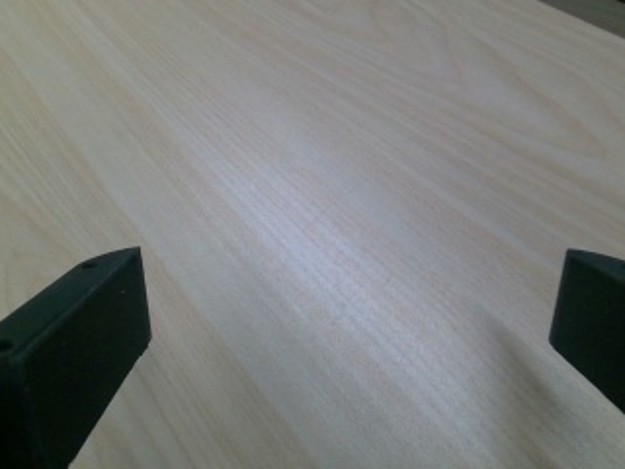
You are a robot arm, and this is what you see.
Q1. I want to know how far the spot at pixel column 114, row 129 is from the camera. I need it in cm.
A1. Somewhere near 19.5 cm.

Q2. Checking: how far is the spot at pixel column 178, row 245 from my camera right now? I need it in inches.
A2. 6.3 in, roughly.

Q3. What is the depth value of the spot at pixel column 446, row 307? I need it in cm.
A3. About 14.2 cm.

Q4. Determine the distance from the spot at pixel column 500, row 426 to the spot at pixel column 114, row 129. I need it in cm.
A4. ~19.4 cm

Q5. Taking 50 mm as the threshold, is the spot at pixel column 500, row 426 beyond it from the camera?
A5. yes

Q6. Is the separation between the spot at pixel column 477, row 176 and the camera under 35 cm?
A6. yes

